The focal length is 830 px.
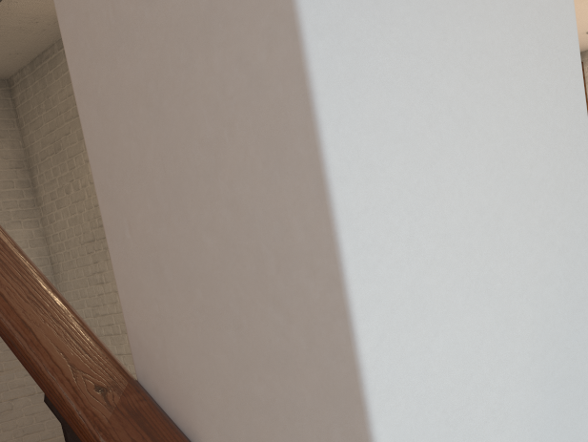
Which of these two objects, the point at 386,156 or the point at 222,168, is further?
the point at 222,168

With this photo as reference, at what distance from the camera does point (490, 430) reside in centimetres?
86

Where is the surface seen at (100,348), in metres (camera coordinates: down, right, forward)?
(0.17, -0.26, 1.13)

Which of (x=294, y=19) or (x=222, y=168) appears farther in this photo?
(x=222, y=168)

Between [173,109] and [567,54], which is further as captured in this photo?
[567,54]

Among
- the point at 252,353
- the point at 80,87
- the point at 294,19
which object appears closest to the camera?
the point at 294,19

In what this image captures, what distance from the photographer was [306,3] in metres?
0.79

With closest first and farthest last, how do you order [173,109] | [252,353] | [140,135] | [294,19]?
[294,19] → [252,353] → [173,109] → [140,135]

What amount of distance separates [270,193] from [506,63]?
32cm

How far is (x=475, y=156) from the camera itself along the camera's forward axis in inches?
35.8

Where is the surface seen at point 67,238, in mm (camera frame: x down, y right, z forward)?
(145, -1682, 6455)

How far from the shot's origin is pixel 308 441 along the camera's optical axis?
2.75ft

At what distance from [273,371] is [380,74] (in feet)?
1.03

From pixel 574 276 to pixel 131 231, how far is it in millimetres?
546

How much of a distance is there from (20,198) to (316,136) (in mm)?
6274

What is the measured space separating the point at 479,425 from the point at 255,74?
1.37 ft

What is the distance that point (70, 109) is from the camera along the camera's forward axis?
20.1 ft

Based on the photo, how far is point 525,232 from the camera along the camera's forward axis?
0.95 metres

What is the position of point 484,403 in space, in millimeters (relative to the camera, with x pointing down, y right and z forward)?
(191, 204, 865)

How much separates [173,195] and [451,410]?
1.30ft

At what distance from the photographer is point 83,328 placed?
3.83 ft

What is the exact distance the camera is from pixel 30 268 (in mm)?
1272

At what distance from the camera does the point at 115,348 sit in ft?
20.0
